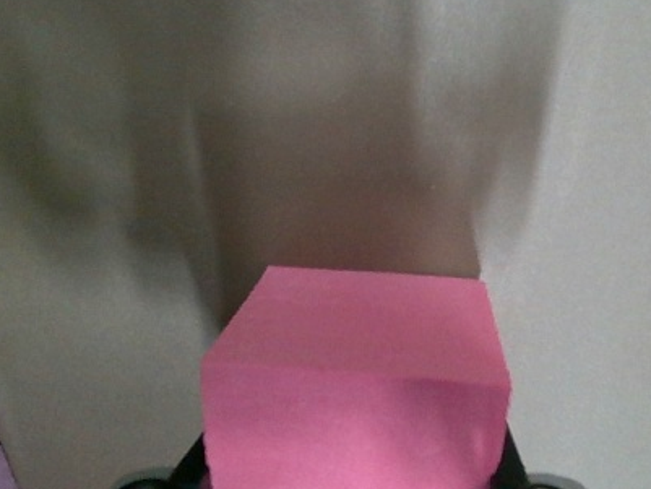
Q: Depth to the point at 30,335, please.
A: 18.5 centimetres
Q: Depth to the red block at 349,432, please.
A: 12.1 centimetres
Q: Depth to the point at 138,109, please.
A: 15.0 centimetres
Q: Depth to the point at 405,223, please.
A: 16.4 centimetres
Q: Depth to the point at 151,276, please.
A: 17.4 centimetres
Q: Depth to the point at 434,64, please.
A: 14.2 centimetres
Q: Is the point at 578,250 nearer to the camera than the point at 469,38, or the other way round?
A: the point at 469,38
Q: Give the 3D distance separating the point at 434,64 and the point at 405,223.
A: 4.2 centimetres
